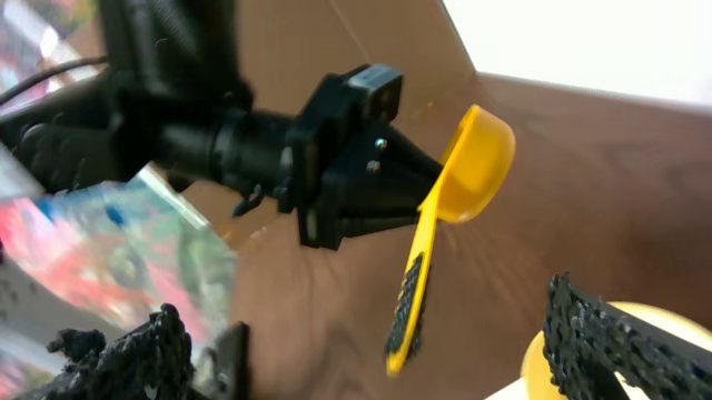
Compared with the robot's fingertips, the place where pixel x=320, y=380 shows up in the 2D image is lower.
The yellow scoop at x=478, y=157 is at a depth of 17.4 centimeters.
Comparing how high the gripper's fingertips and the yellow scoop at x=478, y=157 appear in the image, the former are lower.
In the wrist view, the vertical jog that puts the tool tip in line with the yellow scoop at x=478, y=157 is 1.7 centimeters up.
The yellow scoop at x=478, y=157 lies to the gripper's right.
